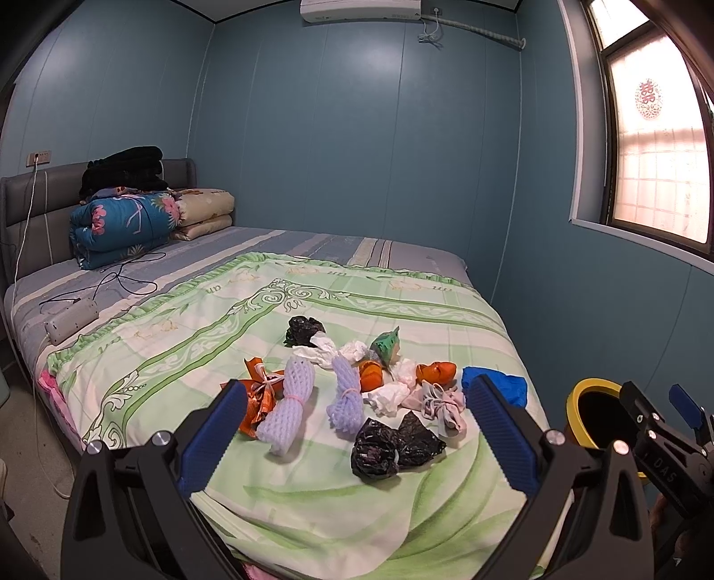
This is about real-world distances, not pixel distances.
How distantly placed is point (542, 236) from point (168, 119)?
2861mm

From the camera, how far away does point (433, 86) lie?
1366 mm

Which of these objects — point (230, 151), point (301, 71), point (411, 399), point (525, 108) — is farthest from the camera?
point (230, 151)

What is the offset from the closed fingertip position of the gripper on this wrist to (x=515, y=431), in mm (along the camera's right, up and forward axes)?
(53, -8, -58)

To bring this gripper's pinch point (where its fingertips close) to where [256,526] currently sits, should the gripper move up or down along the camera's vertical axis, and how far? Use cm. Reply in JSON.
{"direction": "down", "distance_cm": 18.8}

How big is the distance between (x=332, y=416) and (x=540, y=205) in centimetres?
144.1

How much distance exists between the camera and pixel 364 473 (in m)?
0.254

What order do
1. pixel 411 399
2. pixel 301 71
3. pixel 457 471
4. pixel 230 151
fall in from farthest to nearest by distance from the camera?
pixel 230 151, pixel 301 71, pixel 411 399, pixel 457 471

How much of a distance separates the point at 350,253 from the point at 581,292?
3.623 ft

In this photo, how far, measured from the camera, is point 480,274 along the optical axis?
178.9 cm

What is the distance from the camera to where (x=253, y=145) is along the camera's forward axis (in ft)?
5.808

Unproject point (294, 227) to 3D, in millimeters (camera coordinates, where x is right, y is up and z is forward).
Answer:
(-468, 570, 1961)

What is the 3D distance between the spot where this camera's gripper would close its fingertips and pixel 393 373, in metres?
0.342

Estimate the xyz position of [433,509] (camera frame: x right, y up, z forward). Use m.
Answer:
(0.081, -0.220, 0.224)

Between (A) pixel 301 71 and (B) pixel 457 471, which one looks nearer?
(B) pixel 457 471

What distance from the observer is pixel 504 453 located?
0.248 feet

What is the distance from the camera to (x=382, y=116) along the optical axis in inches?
60.28

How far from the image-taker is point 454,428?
0.313 meters

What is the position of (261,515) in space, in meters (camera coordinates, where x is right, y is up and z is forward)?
(-0.098, -0.215, 0.204)

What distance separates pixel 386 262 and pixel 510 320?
0.818 metres

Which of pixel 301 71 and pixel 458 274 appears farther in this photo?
pixel 301 71

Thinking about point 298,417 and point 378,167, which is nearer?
point 298,417

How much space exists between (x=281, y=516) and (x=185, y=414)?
0.653 feet

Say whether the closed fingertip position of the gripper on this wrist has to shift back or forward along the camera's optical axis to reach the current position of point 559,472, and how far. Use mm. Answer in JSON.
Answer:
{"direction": "back", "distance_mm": 83}

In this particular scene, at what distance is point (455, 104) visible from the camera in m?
1.388

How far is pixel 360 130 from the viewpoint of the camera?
1.600 m

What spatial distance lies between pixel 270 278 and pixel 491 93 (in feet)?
6.062
